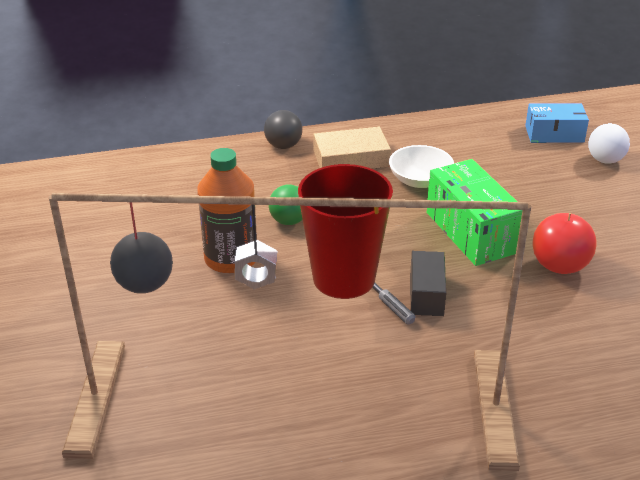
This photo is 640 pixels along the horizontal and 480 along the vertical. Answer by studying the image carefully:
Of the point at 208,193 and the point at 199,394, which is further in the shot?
the point at 208,193

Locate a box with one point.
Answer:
(474, 226)

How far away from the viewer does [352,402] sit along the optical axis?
1.012 metres

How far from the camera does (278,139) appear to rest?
1375mm

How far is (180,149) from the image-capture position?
55.45 inches

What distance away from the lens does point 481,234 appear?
1160 millimetres

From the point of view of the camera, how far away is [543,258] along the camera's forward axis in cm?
115.4

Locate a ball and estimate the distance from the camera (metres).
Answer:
[141, 262], 0.869 metres

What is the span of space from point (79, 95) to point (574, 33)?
1.913m

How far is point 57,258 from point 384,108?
2.208 meters

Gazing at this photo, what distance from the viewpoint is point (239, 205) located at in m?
1.125

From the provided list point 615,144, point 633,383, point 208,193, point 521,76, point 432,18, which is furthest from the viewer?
point 432,18

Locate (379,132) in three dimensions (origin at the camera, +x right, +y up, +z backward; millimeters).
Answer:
(87, 156, -1386)

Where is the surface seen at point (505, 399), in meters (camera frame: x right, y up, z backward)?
(0.194, -0.167, -0.998)

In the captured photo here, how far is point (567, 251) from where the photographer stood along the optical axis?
1.133 metres

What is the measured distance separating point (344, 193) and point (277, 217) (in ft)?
1.055

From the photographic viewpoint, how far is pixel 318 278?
3.000 feet

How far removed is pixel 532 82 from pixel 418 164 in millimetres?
2211

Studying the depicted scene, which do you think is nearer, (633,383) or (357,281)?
(357,281)
